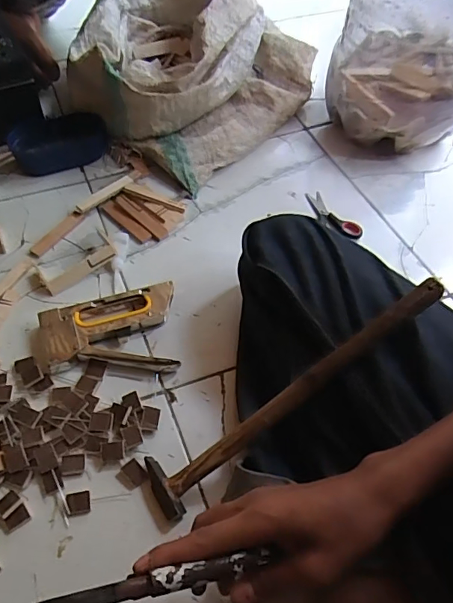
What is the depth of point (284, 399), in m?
0.45
